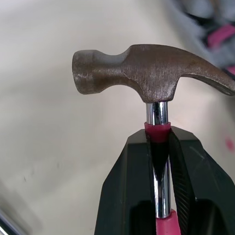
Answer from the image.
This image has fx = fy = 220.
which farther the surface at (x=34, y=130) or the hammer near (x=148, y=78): the surface at (x=34, y=130)
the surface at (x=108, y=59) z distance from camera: 9.3 cm
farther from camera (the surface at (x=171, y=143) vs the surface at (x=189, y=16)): the surface at (x=189, y=16)
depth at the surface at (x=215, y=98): 17.1 cm
